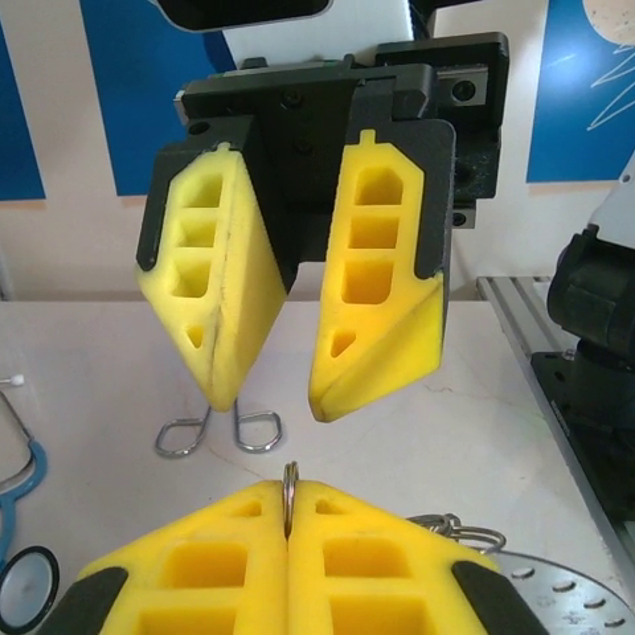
- wrist cam: the stethoscope at (x=29, y=578) above or below the jaws' center line, how far
Answer in inches. Positive means up.
= -8.0
- how far away is the stethoscope at (x=29, y=578) from the camera in this shot
Answer in inches.
= 12.1
- Left/right offset of the stethoscope at (x=29, y=578) with respect to the end effector in inches? Positive means right.
= -6.0
